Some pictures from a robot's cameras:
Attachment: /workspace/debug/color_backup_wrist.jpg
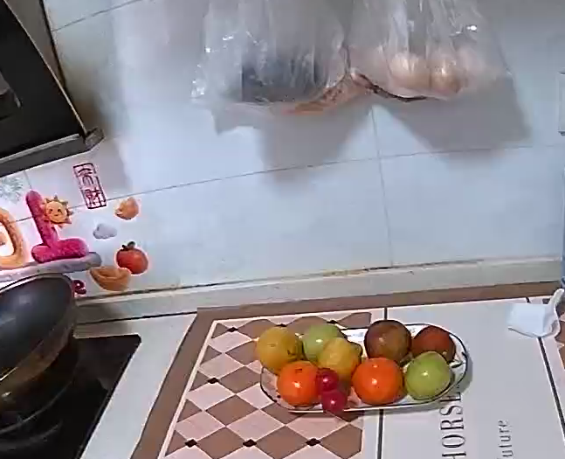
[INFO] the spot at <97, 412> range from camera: 29.8 in
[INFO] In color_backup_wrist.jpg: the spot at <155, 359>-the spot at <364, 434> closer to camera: the spot at <364, 434>
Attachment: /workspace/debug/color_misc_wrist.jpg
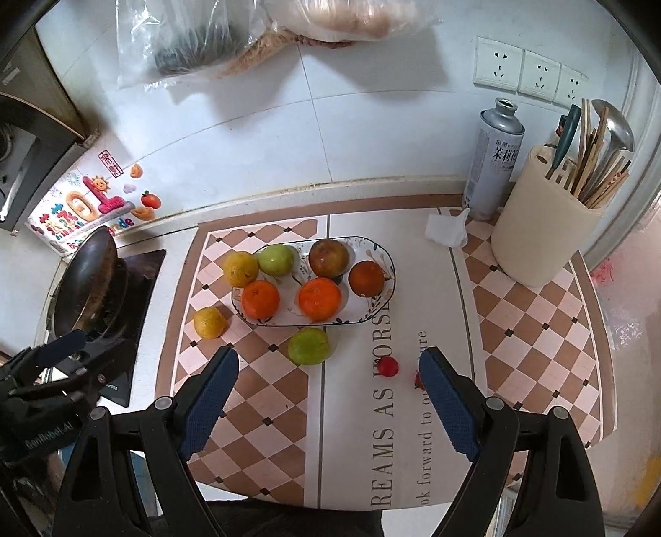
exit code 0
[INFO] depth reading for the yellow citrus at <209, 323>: 15.3 in
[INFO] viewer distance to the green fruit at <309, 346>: 13.3 in
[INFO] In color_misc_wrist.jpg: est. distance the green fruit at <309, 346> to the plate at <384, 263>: 7.1 in
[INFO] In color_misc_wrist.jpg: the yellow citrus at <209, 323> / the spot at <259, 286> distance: 4.3 in
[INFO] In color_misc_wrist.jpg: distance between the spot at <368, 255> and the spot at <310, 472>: 14.1 in
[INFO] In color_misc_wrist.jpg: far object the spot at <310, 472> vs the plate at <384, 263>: the plate at <384, 263>
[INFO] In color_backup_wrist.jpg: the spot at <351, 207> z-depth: 32.1 in
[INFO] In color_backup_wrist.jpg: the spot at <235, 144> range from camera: 31.3 in
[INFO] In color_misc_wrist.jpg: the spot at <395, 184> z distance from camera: 19.4 in
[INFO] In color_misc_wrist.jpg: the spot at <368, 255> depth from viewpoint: 17.2 in
